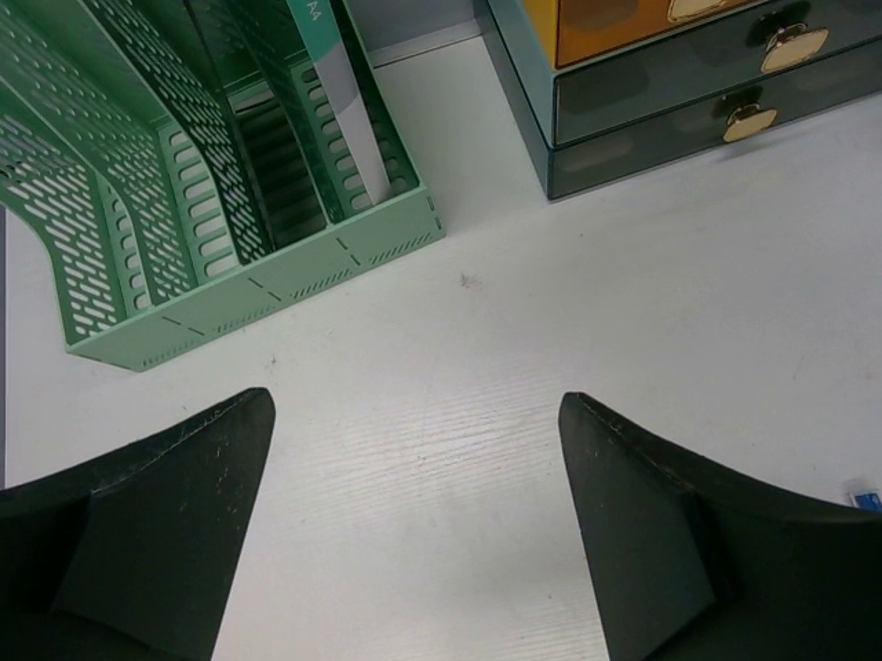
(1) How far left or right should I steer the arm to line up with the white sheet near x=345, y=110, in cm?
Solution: Relative to the jaws, the side-to-side position of the white sheet near x=345, y=110 is 5.0cm to the left.
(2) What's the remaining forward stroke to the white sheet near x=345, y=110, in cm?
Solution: The fingertips would come level with the white sheet near x=345, y=110 after a forward move of 22.8cm.
